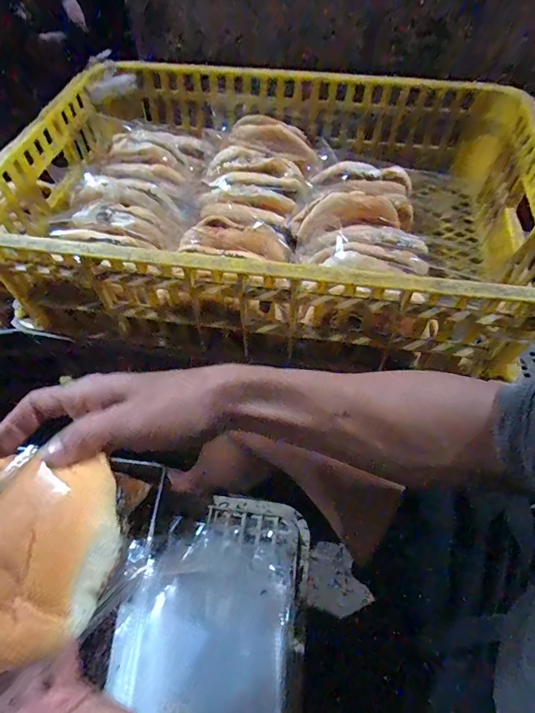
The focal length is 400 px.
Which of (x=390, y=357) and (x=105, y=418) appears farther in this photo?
(x=390, y=357)

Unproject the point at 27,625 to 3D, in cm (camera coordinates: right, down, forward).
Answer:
(-11.8, 13.2, 18.1)

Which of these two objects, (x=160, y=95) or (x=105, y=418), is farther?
(x=160, y=95)

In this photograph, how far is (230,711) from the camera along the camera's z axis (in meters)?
0.340

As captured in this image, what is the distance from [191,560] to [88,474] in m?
0.273

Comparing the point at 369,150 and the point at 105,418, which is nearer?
the point at 105,418

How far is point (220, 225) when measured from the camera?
480mm

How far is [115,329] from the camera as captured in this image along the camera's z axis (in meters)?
0.450

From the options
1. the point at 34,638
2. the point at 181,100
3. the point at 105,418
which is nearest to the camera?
the point at 34,638

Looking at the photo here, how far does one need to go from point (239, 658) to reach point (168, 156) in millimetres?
629

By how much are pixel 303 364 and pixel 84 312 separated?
243 millimetres

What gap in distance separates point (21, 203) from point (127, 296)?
0.202 meters

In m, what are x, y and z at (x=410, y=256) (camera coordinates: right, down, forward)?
(0.161, -0.110, 0.473)

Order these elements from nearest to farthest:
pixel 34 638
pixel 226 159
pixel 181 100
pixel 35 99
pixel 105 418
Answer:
pixel 34 638
pixel 105 418
pixel 226 159
pixel 181 100
pixel 35 99

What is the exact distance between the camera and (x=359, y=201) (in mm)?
473

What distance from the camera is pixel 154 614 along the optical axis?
38.0cm

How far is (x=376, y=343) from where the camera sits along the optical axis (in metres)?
0.405

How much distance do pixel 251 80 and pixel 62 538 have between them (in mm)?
625

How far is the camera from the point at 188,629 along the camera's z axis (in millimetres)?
383

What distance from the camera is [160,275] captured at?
38.2 centimetres

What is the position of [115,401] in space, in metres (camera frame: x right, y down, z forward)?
(-0.093, 0.028, 0.244)

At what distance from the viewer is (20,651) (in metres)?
0.176

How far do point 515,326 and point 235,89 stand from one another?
506mm
